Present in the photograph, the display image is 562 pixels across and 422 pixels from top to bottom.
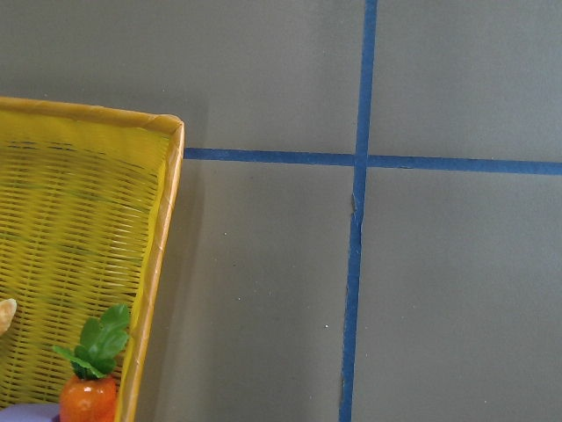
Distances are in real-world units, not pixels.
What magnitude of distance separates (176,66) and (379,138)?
0.635 feet

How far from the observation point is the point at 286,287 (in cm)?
34.6

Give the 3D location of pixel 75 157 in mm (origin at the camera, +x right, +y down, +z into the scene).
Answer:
(-187, -47, 366)

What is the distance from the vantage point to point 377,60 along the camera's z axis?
34.6cm

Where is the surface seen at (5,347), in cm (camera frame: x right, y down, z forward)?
(-25.0, 12.5, 36.5)

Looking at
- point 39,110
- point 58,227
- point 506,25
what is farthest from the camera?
point 58,227

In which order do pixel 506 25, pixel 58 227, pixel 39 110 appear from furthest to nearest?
pixel 58 227 > pixel 506 25 > pixel 39 110

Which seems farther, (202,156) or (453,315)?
(202,156)

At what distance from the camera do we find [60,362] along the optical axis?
360 mm

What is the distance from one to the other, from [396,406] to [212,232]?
0.210m

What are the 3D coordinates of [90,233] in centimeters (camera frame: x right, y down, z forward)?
(-17.1, 2.1, 36.1)

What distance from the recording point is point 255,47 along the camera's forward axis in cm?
36.0

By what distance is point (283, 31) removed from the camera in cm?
35.7

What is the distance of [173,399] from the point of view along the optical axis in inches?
13.87

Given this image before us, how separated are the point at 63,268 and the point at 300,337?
21.9 centimetres

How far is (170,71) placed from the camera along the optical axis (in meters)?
0.369

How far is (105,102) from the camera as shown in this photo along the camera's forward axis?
14.80 inches

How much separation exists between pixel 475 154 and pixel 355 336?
0.588 feet

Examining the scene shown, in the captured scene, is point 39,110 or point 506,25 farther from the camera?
point 506,25

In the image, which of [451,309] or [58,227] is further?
[58,227]

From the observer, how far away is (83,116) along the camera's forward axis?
12.17 inches

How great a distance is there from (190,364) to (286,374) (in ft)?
0.274

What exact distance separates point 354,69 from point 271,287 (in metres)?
0.200
